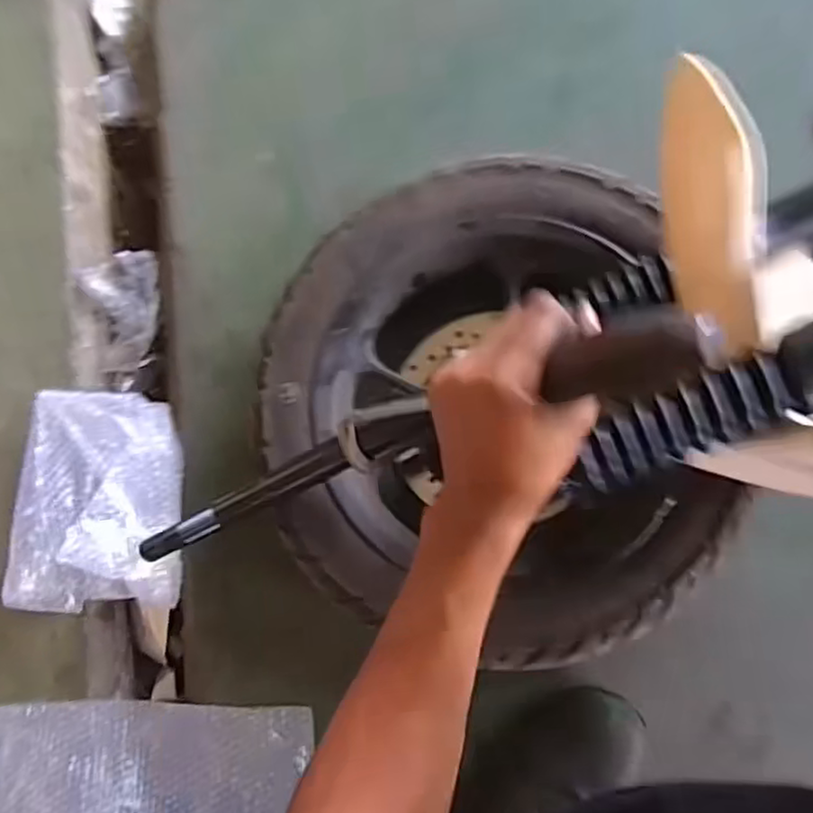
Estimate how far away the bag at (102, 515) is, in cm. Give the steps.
Opposite edges: (74, 390), (74, 614)
Physical size: about 23.3 cm
Size in pixels = 614 - 390 = 224 px
Focal length: about 680 px
Depth = focal length * physical size / size in pixels = 680 * 23.3 / 224 = 70.7 cm
